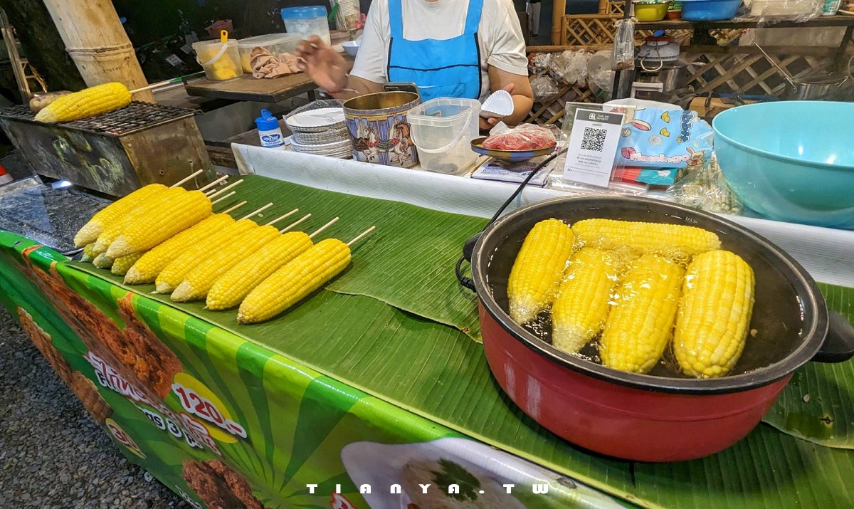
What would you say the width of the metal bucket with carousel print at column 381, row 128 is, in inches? 6.3 in
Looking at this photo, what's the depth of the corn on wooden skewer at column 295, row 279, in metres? 0.749 m
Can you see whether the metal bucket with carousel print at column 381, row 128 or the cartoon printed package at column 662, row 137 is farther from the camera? The metal bucket with carousel print
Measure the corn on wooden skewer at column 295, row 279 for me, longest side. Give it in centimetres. 24.9 cm
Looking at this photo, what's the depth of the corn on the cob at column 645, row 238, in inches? 24.1 in
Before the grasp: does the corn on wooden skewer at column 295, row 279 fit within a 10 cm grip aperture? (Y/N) Y
